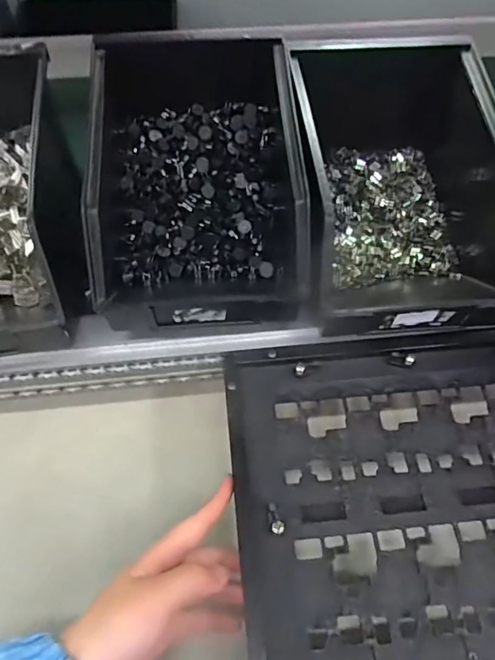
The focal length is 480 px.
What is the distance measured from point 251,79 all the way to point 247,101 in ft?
0.077

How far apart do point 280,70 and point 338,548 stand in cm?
35.9

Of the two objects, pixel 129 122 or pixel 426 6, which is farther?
pixel 426 6

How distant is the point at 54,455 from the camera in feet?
1.559

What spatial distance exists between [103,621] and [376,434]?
0.718ft

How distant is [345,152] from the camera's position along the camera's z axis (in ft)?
1.583

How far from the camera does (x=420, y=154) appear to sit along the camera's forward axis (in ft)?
1.587

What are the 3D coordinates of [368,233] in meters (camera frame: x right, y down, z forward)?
(0.112, -0.090, 0.449)

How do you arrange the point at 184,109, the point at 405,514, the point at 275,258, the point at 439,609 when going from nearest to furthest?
the point at 439,609, the point at 405,514, the point at 275,258, the point at 184,109

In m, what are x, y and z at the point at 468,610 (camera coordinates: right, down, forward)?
(0.139, 0.177, 0.305)

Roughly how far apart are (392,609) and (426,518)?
64 millimetres

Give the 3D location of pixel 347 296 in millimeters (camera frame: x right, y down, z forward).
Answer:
(91, -30, 438)

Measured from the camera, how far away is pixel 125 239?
1.332 ft

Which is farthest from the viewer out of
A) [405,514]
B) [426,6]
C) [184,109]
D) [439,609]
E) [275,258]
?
[426,6]

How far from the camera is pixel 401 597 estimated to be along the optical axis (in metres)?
0.308

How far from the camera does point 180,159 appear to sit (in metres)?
0.428

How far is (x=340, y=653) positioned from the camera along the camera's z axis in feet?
0.963

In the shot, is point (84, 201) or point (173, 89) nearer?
point (84, 201)

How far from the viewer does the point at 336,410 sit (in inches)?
14.85

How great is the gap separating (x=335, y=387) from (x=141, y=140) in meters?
0.273

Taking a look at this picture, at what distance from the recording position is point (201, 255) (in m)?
0.412

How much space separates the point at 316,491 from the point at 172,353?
0.510ft

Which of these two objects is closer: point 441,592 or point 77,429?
point 441,592
